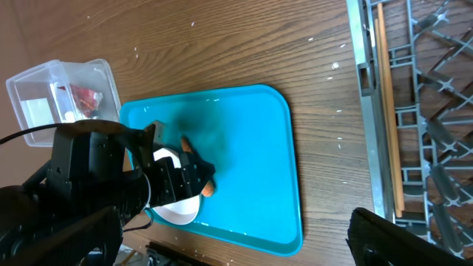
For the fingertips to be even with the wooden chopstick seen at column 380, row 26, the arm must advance 0.208 metres.
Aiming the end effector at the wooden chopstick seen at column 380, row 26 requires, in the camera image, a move up.
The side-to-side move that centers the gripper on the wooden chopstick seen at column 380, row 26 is 0.155 metres right.
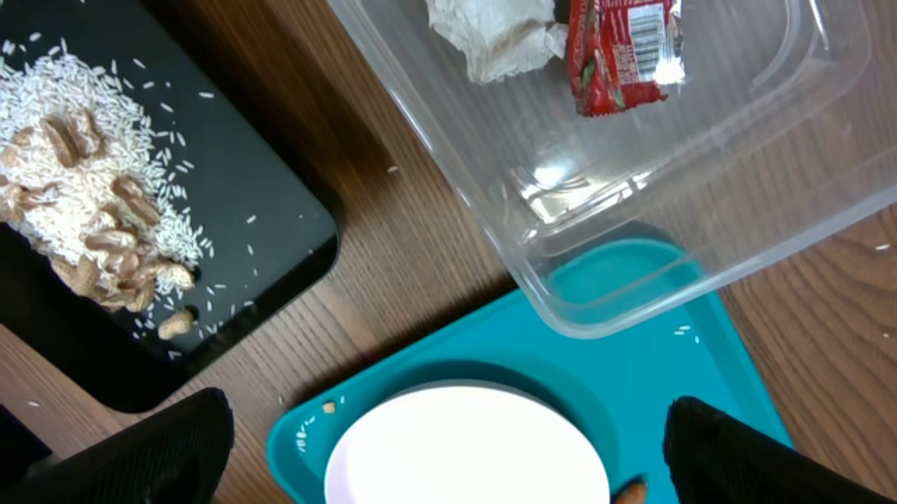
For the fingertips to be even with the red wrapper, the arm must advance 0.149 metres.
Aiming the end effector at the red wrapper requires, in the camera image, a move up.
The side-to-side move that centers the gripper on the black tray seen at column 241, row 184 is 0.116 metres left.
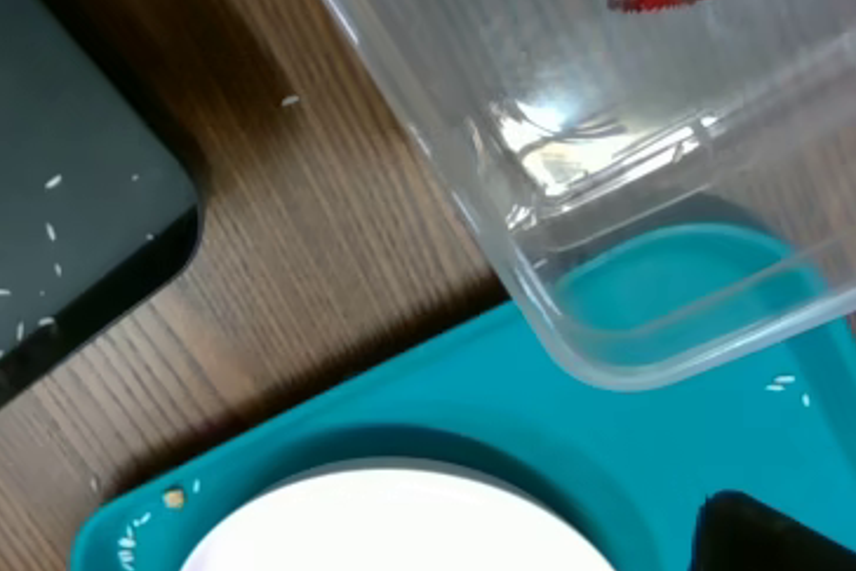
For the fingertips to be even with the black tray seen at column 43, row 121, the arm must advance 0.178 metres.
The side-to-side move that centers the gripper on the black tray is 0.096 metres left.
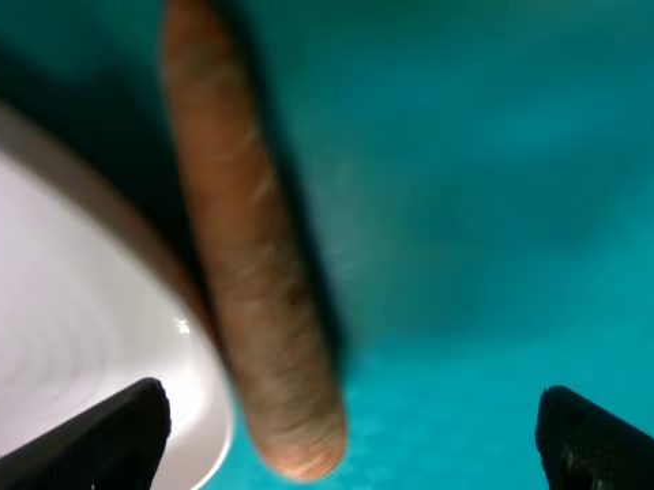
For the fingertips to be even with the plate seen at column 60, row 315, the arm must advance 0.026 metres.
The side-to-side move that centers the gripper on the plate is 0.078 metres left.
